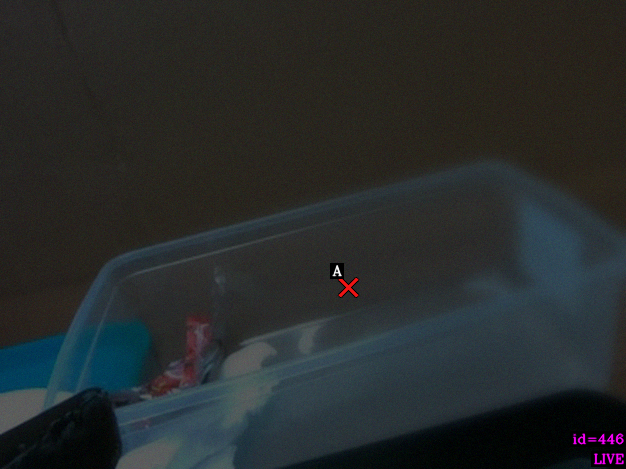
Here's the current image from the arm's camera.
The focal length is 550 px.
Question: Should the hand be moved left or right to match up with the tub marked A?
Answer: That's left.

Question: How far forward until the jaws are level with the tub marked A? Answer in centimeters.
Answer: 31.9 centimeters ahead.

